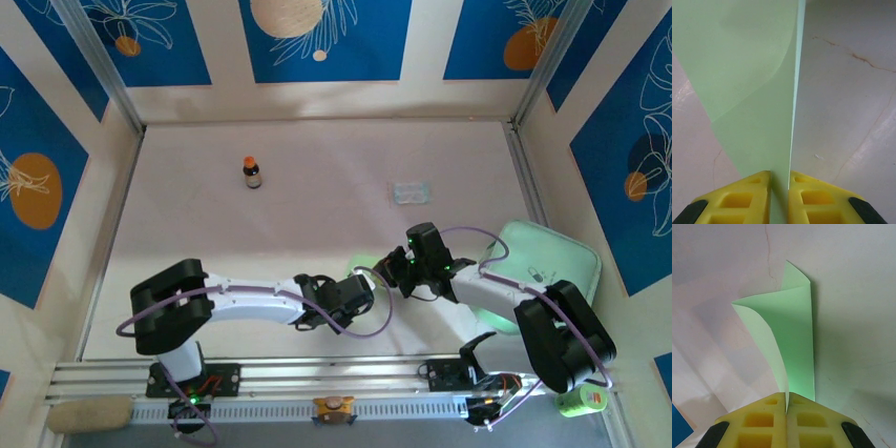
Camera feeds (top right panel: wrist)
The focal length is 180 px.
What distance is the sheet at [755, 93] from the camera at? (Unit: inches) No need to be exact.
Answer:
4in.
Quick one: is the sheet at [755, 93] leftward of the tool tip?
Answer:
Yes.
